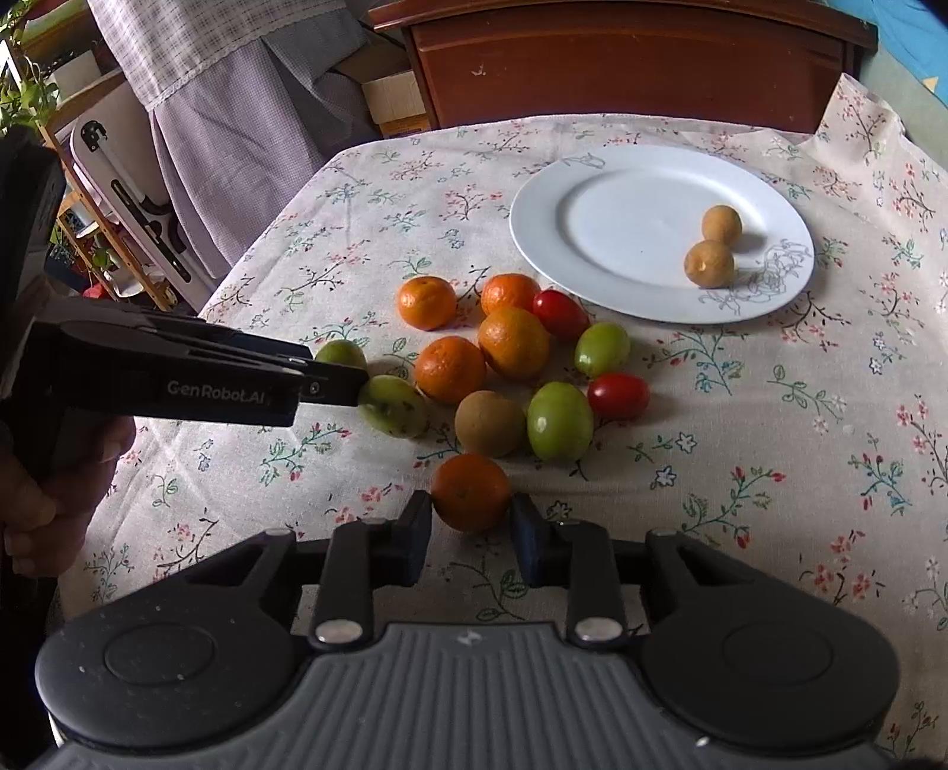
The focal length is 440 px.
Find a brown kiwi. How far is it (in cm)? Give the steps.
Pixel: (489, 422)
Endpoints: (454, 419), (525, 429)
Span in pixels = sqrt((525 - 454)^2 + (429 - 419)^2) = 72 px
True span ≈ 3.0 cm
Depth = focal length * true span / span in pixels = 440 * 3.0 / 72 = 18.3 cm
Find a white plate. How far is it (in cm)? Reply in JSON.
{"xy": [605, 237], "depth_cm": 25.8}
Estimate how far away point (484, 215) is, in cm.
30.5
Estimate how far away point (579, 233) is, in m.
0.265
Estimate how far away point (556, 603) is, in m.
0.146
